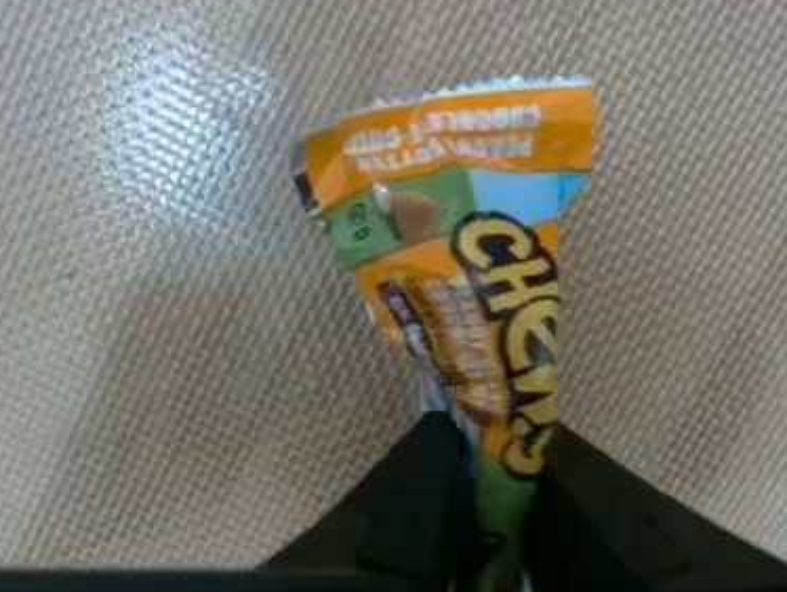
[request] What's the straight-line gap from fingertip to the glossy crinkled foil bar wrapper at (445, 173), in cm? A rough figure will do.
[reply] ~4 centimeters.
